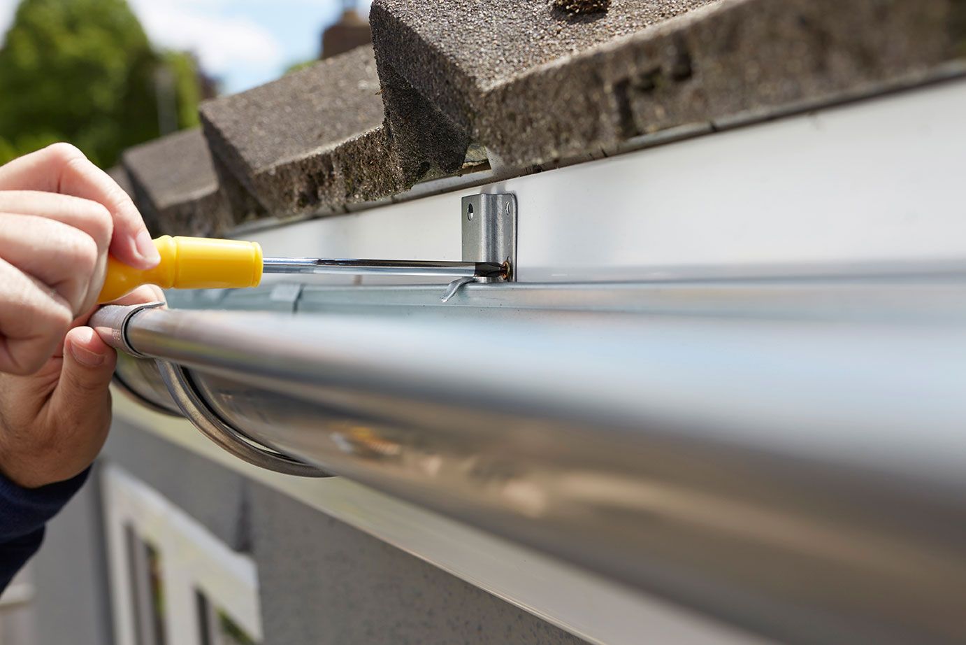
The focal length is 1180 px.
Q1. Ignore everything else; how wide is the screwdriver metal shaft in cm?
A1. 0.6

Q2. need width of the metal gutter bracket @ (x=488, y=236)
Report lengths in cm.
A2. 2.6

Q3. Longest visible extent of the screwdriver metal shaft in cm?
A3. 11.1

